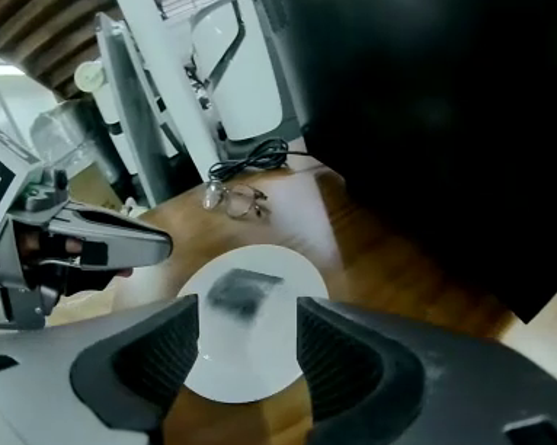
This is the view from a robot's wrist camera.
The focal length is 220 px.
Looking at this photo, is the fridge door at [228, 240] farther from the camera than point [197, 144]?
fridge door not visible
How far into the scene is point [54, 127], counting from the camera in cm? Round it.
124
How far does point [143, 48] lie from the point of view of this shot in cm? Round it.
72
